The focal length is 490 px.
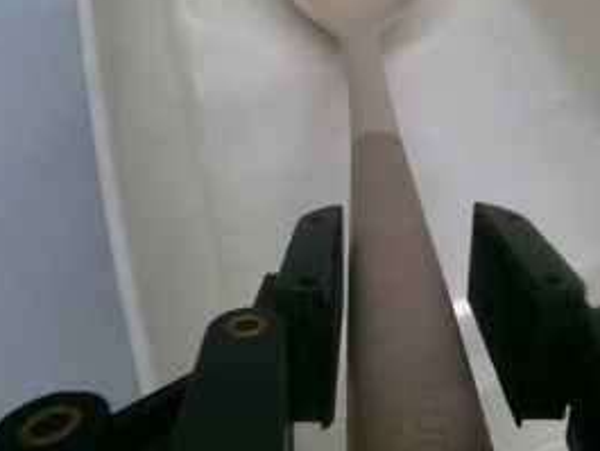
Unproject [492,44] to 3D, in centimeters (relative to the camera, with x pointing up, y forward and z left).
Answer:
(9.2, 23.7, -9.7)

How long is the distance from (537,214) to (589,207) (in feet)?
0.081

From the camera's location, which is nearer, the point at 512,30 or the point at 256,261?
the point at 256,261

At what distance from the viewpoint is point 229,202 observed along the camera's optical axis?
199 mm

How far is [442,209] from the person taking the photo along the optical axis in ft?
0.646

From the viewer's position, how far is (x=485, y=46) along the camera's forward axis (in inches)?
9.31

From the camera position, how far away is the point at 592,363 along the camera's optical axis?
59mm

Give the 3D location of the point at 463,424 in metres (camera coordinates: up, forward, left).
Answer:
(-0.026, 0.062, -0.021)

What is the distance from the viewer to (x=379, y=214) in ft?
0.310

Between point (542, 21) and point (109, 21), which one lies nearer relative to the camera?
point (109, 21)

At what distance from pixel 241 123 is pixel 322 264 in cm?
14.6

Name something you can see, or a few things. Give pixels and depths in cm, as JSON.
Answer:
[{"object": "spoon", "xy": [374, 116], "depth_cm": 13.0}]

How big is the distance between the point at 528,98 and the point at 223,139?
0.470 ft

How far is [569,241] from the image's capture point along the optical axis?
0.190m

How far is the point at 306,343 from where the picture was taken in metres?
0.075

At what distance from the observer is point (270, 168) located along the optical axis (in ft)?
0.676

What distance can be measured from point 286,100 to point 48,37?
114 mm

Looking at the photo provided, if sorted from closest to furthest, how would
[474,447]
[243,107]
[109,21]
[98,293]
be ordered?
[474,447] → [109,21] → [98,293] → [243,107]
